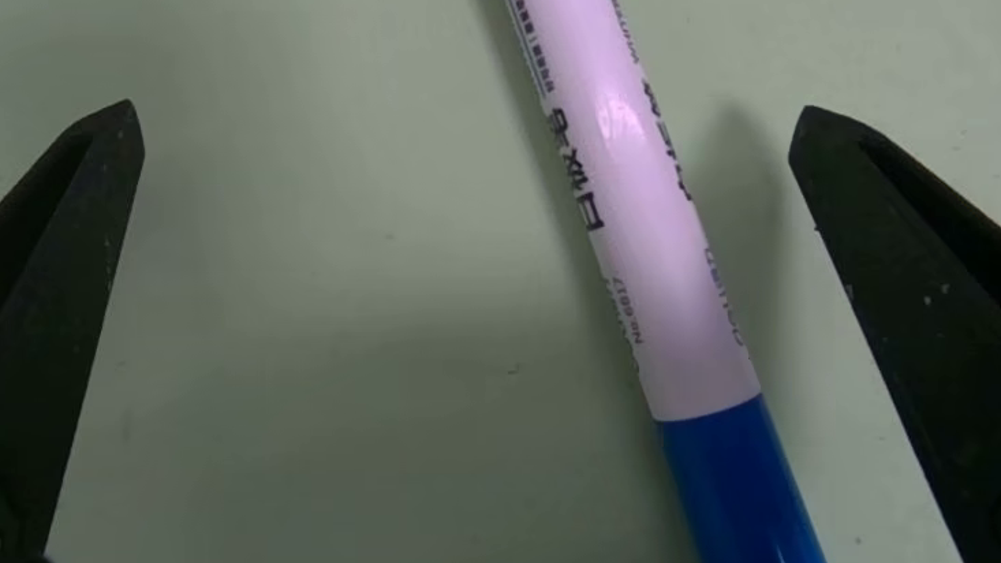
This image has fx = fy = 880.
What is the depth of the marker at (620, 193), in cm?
12.3
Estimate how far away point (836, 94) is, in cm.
13.9
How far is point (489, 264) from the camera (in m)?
0.14
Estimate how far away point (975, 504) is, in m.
0.09
